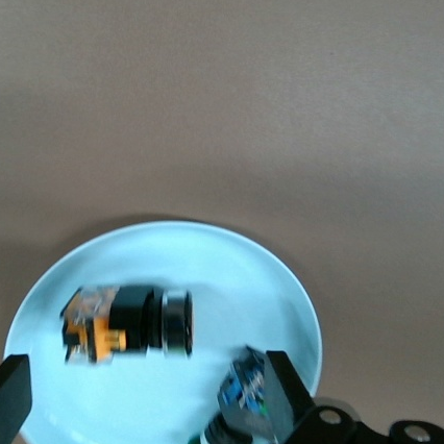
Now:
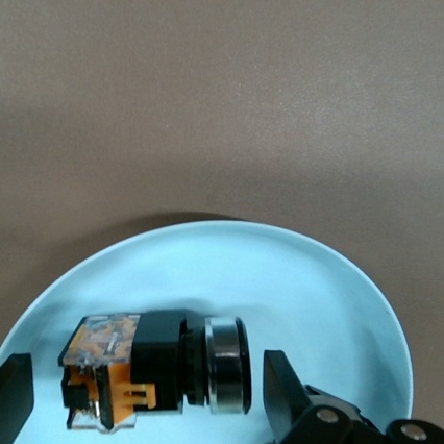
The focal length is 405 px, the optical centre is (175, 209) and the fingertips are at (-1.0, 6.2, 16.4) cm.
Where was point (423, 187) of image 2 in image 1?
[335, 189]
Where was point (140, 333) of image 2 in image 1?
[117, 299]
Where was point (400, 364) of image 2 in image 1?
[313, 331]
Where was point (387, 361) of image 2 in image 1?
[305, 330]
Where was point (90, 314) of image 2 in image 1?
[84, 284]
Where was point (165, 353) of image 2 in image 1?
[133, 313]
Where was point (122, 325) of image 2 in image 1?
[106, 294]
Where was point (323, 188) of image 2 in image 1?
[260, 190]
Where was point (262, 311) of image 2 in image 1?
[211, 287]
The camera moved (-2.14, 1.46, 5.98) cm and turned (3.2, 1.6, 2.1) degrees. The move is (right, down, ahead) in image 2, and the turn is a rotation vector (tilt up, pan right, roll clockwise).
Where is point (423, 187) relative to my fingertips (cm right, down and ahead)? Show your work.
In image 1: (335, 189)
Lens distortion: small
Without the rotation = (335, 189) rotated by (-3.2, -1.6, -2.1) degrees = (321, 206)
Parallax in x = 321 - 423 = -102 px
Pixels from centre = 321 - 175 = 146 px
Depth = (focal length * move right - pixels from centre * move ahead) / parallax = (405 * (-2.14) - 146 * 5.98) / (-102) = (-866.7 - 873.08) / (-102) = -1739.78 / (-102) = 17.1 cm
Right of the camera = (x - centre x) * depth / focal length = (423 - 175) * 17.1 / 405 = 10.5 cm
Down from the camera = (y - centre y) * depth / focal length = (187 - 209) * 17.1 / 405 = -0.9 cm
From the fingertips = (right, down, depth) - fingertips = (10.5, -0.9, 17.1) - (-1.0, 6.2, 16.4) = (11.5, -7.1, 0.7) cm
Is that point where the fingertips would close? no
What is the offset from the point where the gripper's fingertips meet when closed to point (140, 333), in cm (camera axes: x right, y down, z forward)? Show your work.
In image 1: (117, 299)
Lens distortion: small
Without the rotation = (117, 299) rotated by (-3.2, -1.6, -2.1) degrees = (108, 326)
Parallax in x = 108 - 140 = -32 px
Pixels from centre = 108 - 175 = -67 px
Depth = (focal length * move right - pixels from centre * move ahead) / parallax = (405 * (-2.14) - (-67) * 5.98) / (-32) = (-866.7 - (-400.66)) / (-32) = -466.04 / (-32) = 14.6 cm
Right of the camera = (x - centre x) * depth / focal length = (140 - 175) * 14.6 / 405 = -1.3 cm
Down from the camera = (y - centre y) * depth / focal length = (333 - 209) * 14.6 / 405 = 4.5 cm
From the fingertips = (right, down, depth) - fingertips = (-1.3, 4.5, 14.6) - (-1.0, 6.2, 16.4) = (-0.3, -1.7, -1.8) cm
Is that point where the fingertips would close? no
